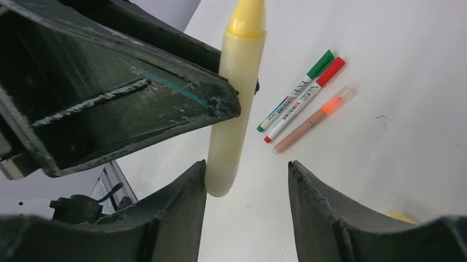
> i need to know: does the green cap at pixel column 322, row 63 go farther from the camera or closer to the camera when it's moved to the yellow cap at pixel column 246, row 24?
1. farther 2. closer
2.
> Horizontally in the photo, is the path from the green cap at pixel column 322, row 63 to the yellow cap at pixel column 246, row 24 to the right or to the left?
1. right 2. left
2.
